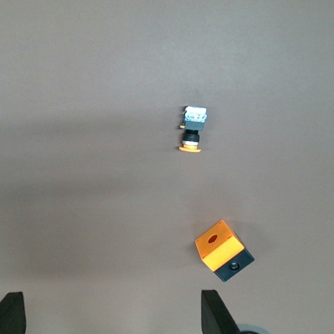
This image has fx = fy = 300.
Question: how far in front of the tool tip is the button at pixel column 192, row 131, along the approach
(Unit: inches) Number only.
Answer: 14.8

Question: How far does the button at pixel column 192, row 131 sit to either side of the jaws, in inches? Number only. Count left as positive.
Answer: -4.7

